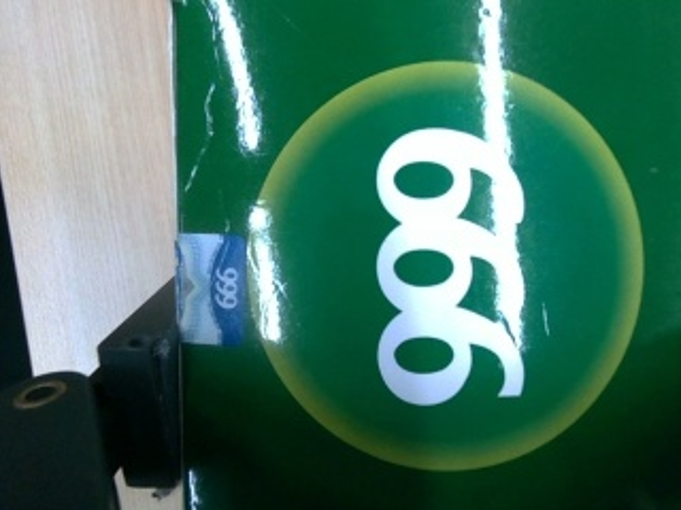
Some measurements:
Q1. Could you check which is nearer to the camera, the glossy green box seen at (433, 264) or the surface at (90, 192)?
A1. The glossy green box seen at (433, 264)

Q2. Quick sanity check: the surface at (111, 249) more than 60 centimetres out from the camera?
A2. No

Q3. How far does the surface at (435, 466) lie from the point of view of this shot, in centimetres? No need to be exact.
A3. 6 centimetres

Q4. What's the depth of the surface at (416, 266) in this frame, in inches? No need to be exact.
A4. 2 inches

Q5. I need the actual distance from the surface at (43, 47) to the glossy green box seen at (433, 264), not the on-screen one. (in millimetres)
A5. 267 millimetres

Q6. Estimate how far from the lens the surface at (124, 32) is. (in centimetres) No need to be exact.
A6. 24 centimetres

